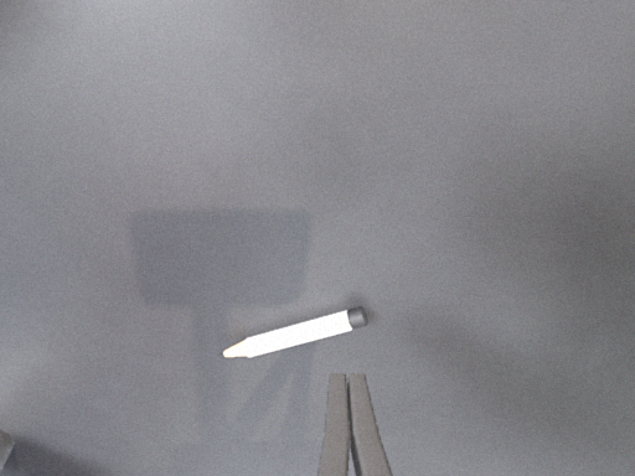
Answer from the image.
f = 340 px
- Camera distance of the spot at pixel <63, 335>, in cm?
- 19.5 cm
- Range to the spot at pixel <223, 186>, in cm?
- 14.1 cm
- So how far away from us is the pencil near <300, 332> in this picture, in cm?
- 18.3 cm
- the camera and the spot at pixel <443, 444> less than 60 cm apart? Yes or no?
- yes
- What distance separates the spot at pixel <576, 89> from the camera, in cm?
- 12.0 cm
